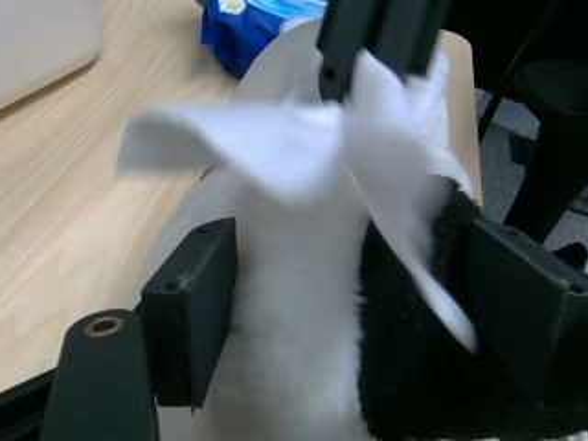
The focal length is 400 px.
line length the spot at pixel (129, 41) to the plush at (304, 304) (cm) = 34.4
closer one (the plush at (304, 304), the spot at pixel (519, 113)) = plush at (304, 304)
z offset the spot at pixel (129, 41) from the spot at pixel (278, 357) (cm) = 25.4
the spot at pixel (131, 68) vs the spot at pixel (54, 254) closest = spot at pixel (54, 254)
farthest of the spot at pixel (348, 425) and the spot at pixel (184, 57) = spot at pixel (184, 57)
